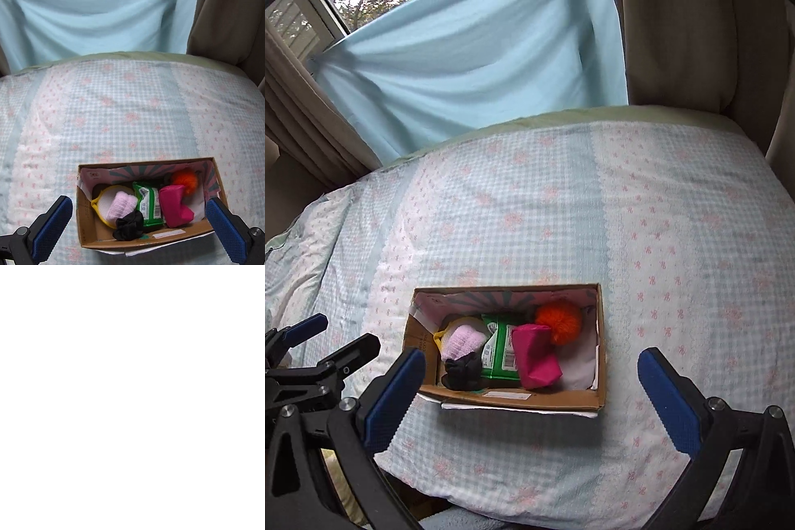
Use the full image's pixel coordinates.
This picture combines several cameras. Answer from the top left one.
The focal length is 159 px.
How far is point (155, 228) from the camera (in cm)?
35.5
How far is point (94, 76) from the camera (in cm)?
59.4
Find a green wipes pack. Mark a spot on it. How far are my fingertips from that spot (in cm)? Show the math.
Where the fingertips would meet: at (139, 195), depth ≈ 13.1 cm
Green wipes pack: at (149, 204), depth ≈ 34.7 cm
Forward = object depth − fingertip depth = 34.7 − 13.1 = 21.6 cm
Right of the fingertips ≈ 2.2 cm
Down from the fingertips ≈ 7.9 cm
Straight-line distance = √(forward² + right² + down²) = √(21.6² + 2.2² + 7.9²) = 23.1 cm
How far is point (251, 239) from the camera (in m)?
0.061
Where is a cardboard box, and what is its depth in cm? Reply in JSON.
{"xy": [85, 218], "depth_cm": 30.6}
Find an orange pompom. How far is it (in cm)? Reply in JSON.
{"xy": [185, 178], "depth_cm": 36.0}
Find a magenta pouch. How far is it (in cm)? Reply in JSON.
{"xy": [176, 208], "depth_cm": 32.5}
